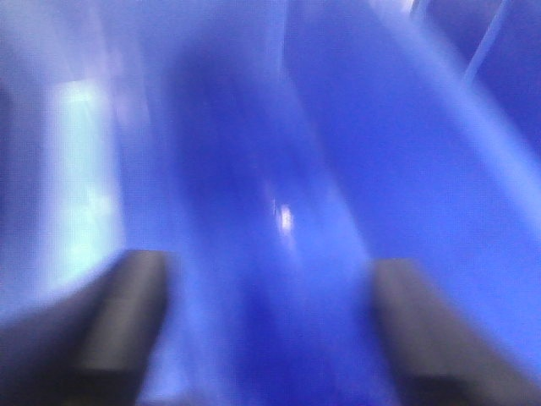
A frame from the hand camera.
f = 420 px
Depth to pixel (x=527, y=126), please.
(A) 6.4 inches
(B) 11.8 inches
B
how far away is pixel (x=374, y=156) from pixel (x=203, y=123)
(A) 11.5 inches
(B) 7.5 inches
B
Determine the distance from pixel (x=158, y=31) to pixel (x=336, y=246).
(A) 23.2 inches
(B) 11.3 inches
B
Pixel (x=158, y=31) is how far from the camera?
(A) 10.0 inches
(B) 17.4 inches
B
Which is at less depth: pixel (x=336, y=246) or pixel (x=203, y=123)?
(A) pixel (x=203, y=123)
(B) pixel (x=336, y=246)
B
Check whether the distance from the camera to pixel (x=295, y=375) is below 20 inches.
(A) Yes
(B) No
A
